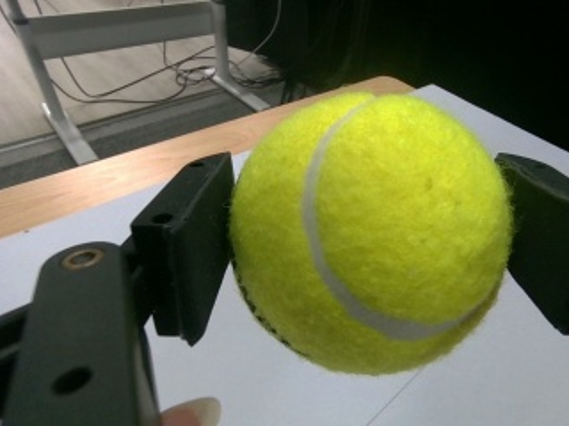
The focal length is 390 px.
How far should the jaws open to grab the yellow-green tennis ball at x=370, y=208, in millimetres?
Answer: 53 millimetres
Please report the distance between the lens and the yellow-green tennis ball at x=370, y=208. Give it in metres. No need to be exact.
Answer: 0.06 metres
